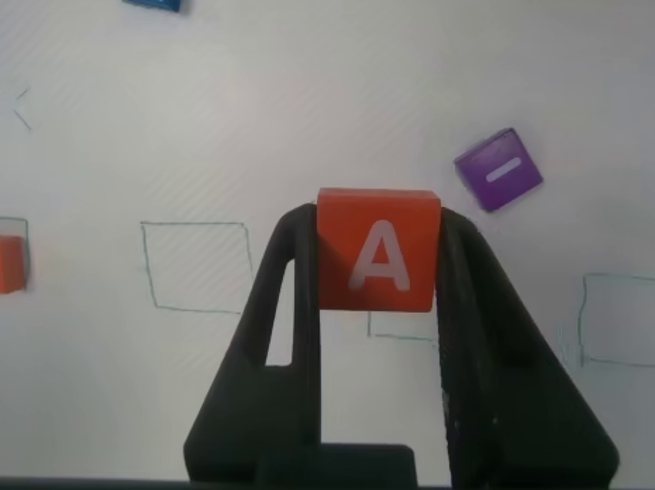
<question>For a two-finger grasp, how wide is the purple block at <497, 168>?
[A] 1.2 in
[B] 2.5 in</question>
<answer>[A]</answer>
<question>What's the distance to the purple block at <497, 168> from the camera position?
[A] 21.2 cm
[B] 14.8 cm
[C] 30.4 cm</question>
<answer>[A]</answer>
